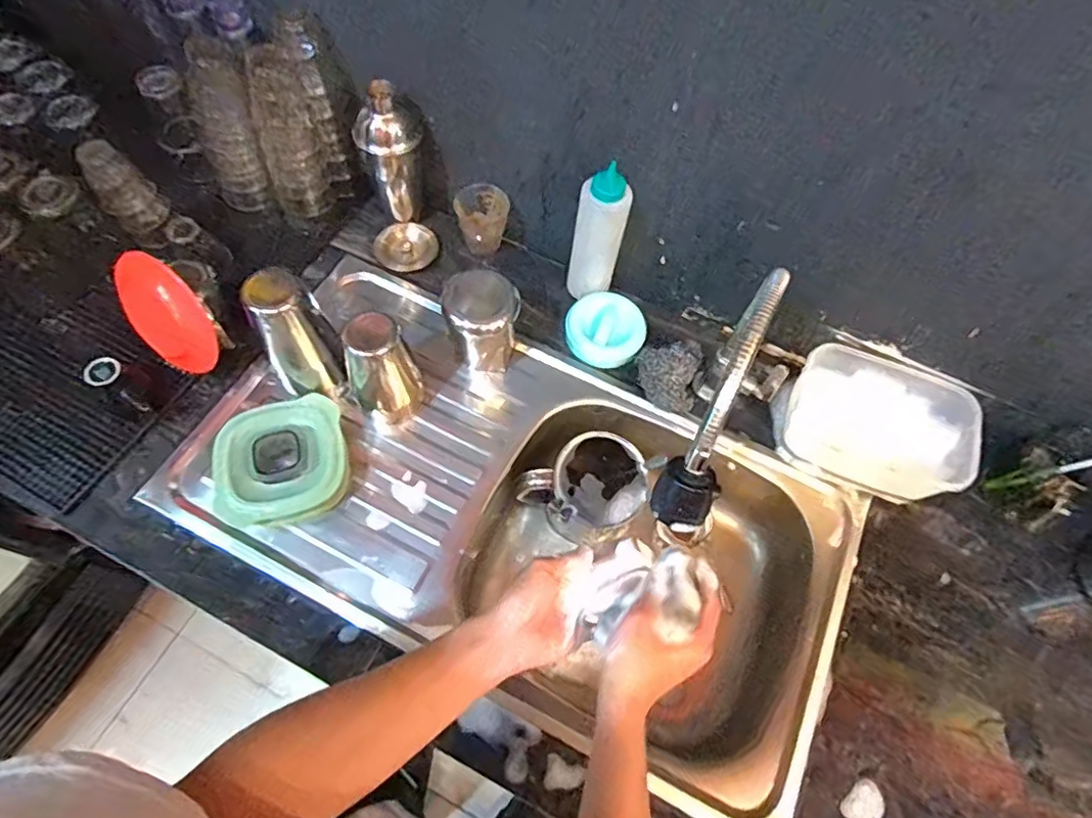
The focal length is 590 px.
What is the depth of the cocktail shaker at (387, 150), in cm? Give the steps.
Endpoints: (394, 85), (392, 217)
Real size ≈ 17.4 cm
Size in the image = sqrt((394 - 392)^2 + (217 - 85)^2) = 132 px
Depth = focal length * real size / size in the image = 590 * 17.4 / 132 = 77.8 cm
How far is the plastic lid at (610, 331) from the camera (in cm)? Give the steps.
Endpoints: (564, 330), (647, 330)
Real size ≈ 11.0 cm
Size in the image = 647 - 564 = 83 px
Depth = focal length * real size / size in the image = 590 * 11.0 / 83 = 78.2 cm
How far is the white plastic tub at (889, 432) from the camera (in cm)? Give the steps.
Endpoints: (772, 400), (978, 474)
Real size ≈ 26.3 cm
Size in the image = sqrt((978 - 772)^2 + (474 - 400)^2) = 219 px
Depth = focal length * real size / size in the image = 590 * 26.3 / 219 = 70.9 cm
